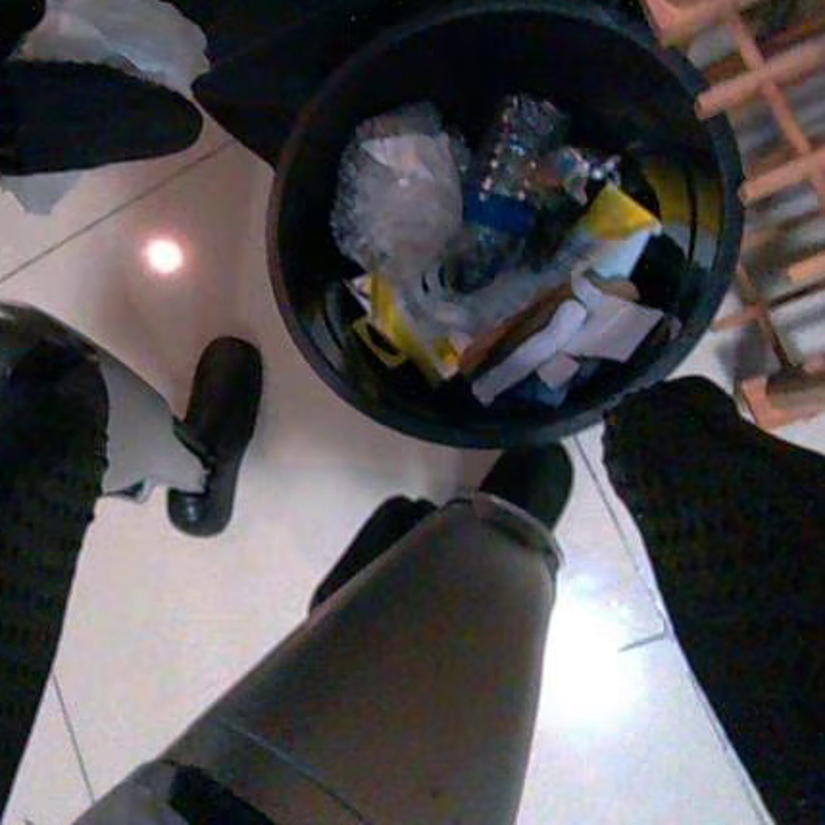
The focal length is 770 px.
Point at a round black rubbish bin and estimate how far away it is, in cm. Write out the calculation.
Pixel: (564, 50)
Endpoints: (300, 350), (695, 97)
Apparent size = sqrt((695 - 300)^2 + (350 - 97)^2) = 469 px
True size ≈ 25.7 cm
Distance = focal length * true size / apparent size = 770 * 25.7 / 469 = 42.2 cm
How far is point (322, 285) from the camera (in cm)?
51.0
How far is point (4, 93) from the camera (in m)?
0.225
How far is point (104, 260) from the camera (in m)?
0.735
